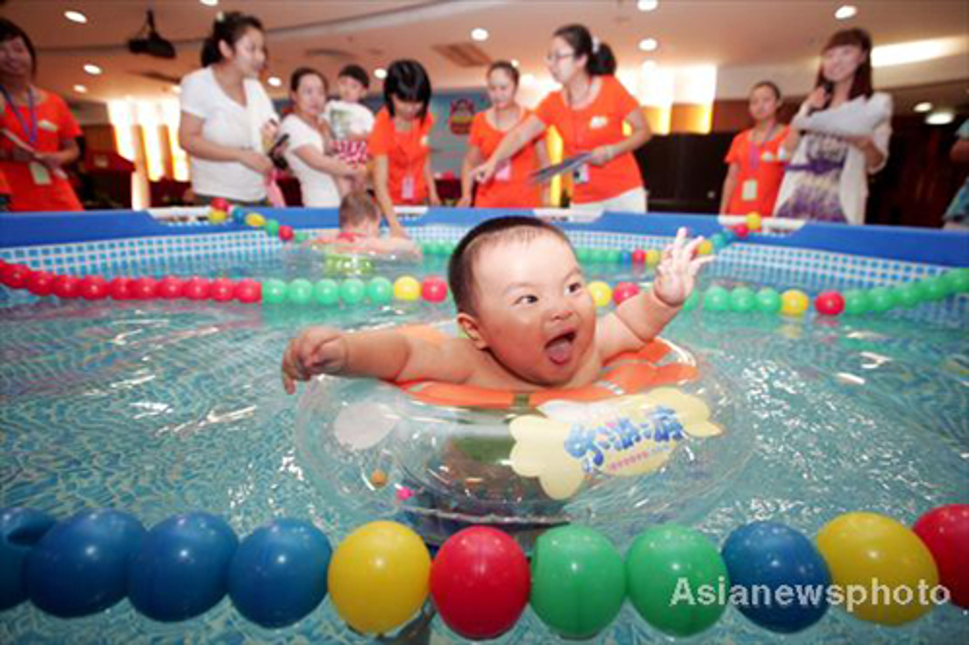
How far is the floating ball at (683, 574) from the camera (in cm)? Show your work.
Endpoints: (675, 524), (675, 636)
Physical size ~ 19.7 cm
Size in pixels = 636 - 524 = 112 px
Focal length ~ 580 px
Distance = focal length * physical size / size in pixels = 580 * 19.7 / 112 = 102.0 cm
